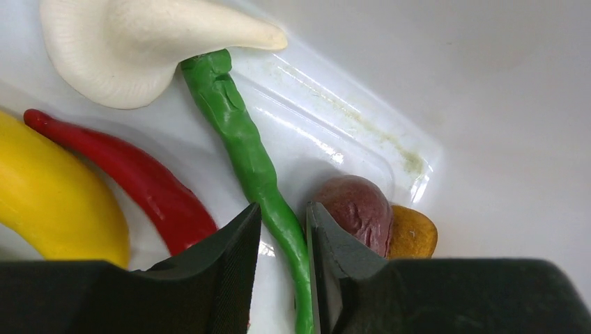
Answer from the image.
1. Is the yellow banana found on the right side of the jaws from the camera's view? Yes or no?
no
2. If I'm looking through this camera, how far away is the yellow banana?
121 millimetres
